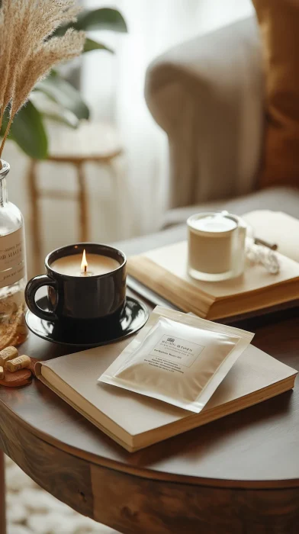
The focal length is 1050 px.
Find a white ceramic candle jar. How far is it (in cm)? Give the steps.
Location: (216, 246)
Endpoints: (214, 281), (217, 212)
Size in the image = √((217 − 214)² + (281 − 212)²) = 69 px
Physical size ≈ 8.6 cm
Distance = focal length × physical size ÷ size in the image = 1050 × 8.6 ÷ 69 = 130.9 cm
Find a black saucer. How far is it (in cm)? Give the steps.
Location: (90, 333)
Endpoints: (29, 329), (145, 323)
Size in the image = √((145 − 29)² + (329 − 323)²) = 116 px
Physical size ≈ 13.5 cm
Distance = focal length × physical size ÷ size in the image = 1050 × 13.5 ÷ 116 = 122.2 cm
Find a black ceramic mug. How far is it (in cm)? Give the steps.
Location: (80, 288)
Endpoints: (26, 300), (125, 278)
Size in the image = √((125 − 26)² + (300 − 278)²) = 101 px
Physical size ≈ 11.5 cm
Distance = focal length × physical size ÷ size in the image = 1050 × 11.5 ÷ 101 = 119.6 cm
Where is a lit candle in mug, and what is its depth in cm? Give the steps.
Location: (85, 265)
Endpoints: (51, 265), (119, 264)
Size in the image = √((119 − 51)² + (265 − 264)²) = 68 px
Physical size ≈ 8.0 cm
Distance = focal length × physical size ÷ size in the image = 1050 × 8.0 ÷ 68 = 123.5 cm
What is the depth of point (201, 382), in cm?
110.1
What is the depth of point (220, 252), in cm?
130.2
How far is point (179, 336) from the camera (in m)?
1.161
